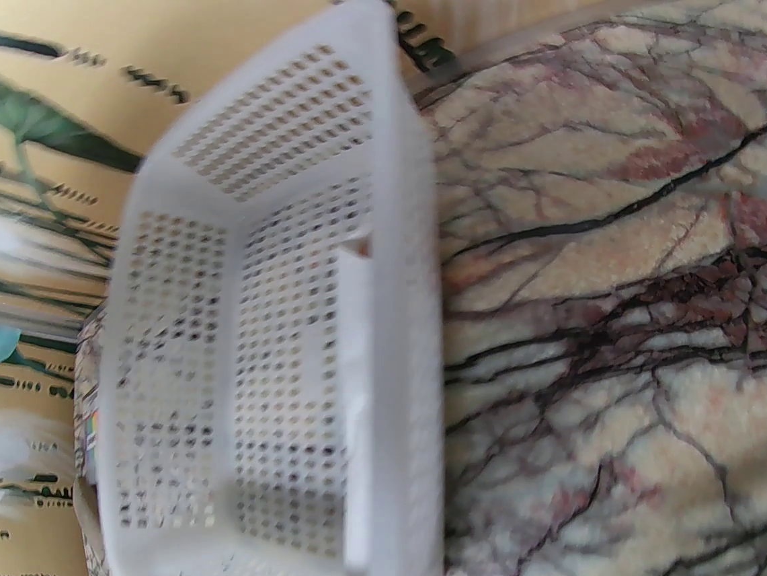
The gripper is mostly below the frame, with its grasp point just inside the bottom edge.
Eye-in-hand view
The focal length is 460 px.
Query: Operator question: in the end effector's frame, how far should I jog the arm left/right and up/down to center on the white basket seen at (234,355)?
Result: Left: 122 mm; down: 79 mm
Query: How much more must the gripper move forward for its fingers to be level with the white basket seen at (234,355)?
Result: About 247 mm
